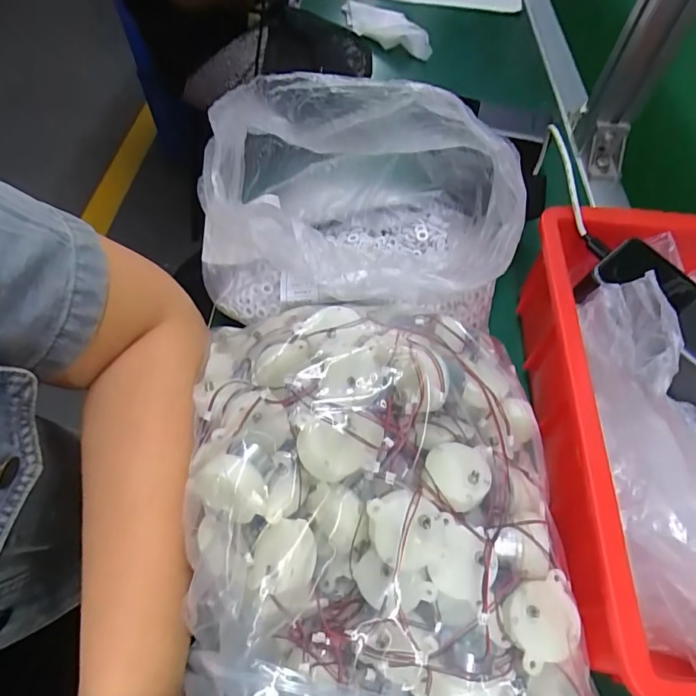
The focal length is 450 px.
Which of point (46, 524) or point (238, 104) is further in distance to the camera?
point (46, 524)

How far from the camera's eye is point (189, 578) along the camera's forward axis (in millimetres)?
223

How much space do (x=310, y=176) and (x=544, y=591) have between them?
307 mm

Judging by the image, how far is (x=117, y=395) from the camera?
0.864ft

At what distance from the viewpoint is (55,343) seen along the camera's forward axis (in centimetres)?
23.8

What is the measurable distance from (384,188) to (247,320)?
153 mm

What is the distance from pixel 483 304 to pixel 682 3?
0.311 meters

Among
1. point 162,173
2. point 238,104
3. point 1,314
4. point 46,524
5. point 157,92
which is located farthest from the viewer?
point 162,173

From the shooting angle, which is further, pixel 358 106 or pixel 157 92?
pixel 157 92

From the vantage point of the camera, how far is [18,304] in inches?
8.47

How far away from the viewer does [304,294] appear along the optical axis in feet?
1.017

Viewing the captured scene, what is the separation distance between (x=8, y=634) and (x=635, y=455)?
0.362 metres

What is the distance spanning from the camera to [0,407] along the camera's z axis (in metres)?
0.220

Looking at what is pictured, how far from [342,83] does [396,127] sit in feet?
0.142

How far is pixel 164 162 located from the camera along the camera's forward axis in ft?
5.151

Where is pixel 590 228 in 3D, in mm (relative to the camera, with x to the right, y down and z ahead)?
(170, -83, 318)

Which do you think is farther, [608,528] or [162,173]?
[162,173]

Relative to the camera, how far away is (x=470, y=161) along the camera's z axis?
1.037 feet

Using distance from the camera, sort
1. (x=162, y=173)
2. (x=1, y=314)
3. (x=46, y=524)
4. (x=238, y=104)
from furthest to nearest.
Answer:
(x=162, y=173)
(x=46, y=524)
(x=238, y=104)
(x=1, y=314)

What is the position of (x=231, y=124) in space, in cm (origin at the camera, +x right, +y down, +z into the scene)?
(-6.8, -13.1, 26.7)

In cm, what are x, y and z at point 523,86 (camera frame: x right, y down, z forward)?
(28.4, -42.4, 73.6)

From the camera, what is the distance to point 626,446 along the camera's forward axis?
0.243 meters

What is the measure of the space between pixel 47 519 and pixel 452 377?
0.257 meters
